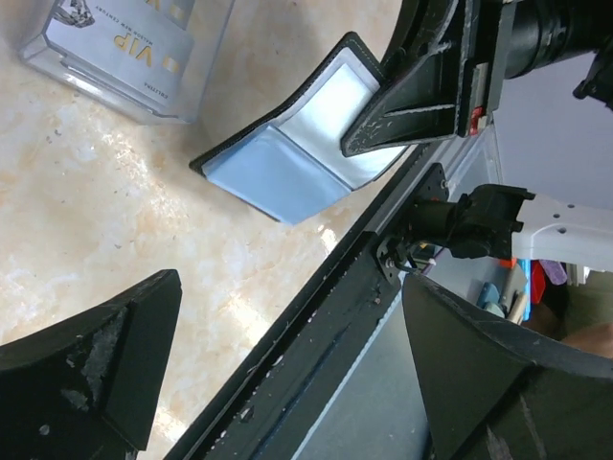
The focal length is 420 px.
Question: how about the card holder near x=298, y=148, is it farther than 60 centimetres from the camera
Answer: no

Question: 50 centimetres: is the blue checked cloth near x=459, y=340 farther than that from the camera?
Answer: blue checked cloth not visible

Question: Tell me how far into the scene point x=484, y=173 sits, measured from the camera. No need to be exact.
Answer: approximately 78 centimetres

